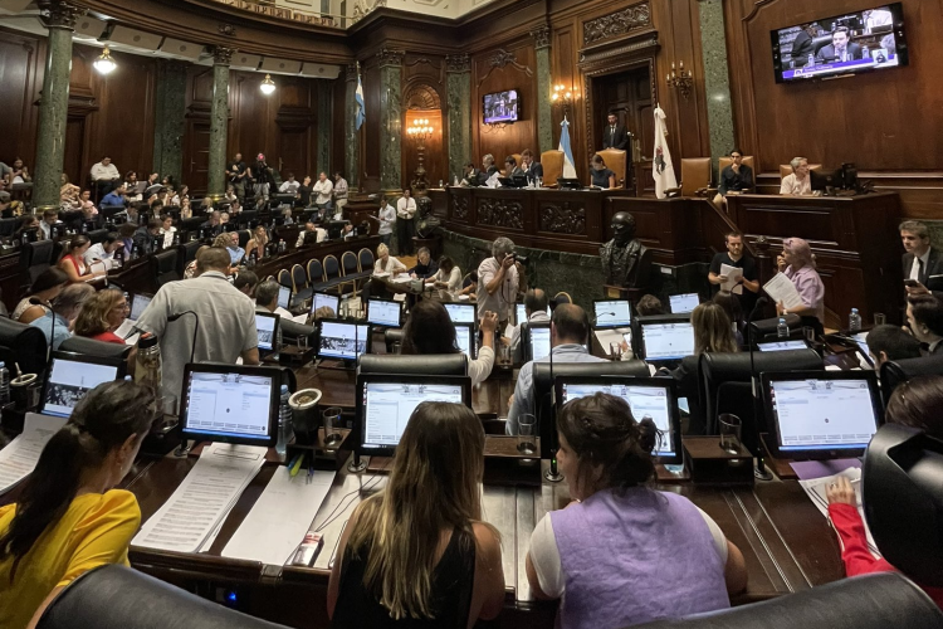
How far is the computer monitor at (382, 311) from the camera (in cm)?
503.9
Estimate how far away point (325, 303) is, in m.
5.391
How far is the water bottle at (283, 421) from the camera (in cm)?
249.6
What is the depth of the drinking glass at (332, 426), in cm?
231.2
